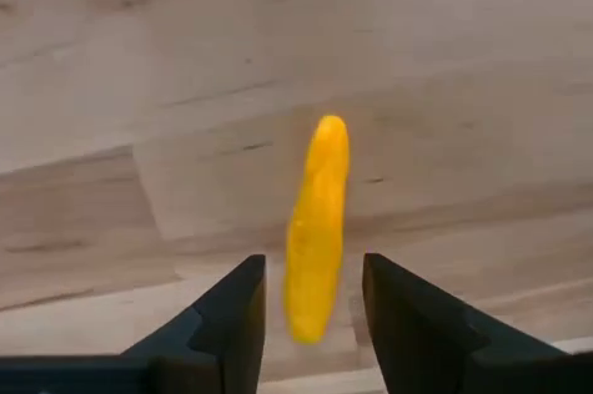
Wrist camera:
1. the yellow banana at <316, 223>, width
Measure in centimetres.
About 1.4 centimetres.
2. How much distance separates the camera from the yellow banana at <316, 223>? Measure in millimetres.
That's 105 millimetres.
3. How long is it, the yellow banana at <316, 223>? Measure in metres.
Probably 0.064 metres.
